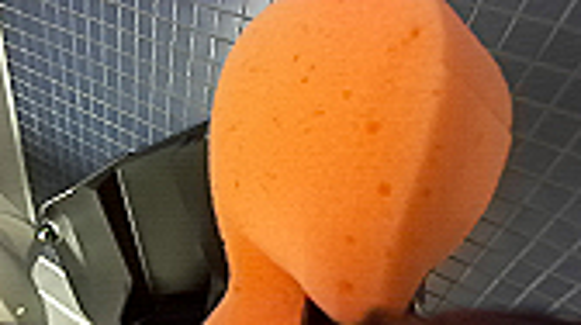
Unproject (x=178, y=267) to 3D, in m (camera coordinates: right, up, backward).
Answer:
(-0.189, -0.186, -0.546)

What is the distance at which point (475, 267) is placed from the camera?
0.589 meters

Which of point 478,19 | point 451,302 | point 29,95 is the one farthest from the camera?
point 29,95

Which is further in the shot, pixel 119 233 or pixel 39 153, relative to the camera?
pixel 39 153

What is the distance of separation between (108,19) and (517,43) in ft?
2.608

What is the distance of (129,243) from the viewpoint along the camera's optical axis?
0.533 meters

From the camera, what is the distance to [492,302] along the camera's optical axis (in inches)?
23.62

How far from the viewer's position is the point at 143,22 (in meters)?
0.656

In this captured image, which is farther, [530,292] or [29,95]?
[29,95]

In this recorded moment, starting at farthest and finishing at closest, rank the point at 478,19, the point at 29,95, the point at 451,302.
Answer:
the point at 29,95
the point at 451,302
the point at 478,19

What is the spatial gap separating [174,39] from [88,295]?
0.567 m

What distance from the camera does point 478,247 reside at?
1.874 feet

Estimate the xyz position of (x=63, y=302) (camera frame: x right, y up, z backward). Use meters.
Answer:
(-0.884, -0.556, -1.213)

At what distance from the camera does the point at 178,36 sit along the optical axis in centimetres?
63.7

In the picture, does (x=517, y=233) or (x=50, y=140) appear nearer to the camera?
(x=517, y=233)

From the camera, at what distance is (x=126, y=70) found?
728 mm

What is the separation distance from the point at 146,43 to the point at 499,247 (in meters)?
0.832

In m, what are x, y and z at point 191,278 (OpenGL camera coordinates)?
(-0.161, -0.202, -0.538)

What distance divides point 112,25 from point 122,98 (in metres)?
0.170

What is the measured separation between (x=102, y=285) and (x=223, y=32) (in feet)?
1.800

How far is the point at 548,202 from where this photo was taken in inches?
19.56

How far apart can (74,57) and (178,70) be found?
1.094 ft

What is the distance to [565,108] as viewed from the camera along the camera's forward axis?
1.446 feet
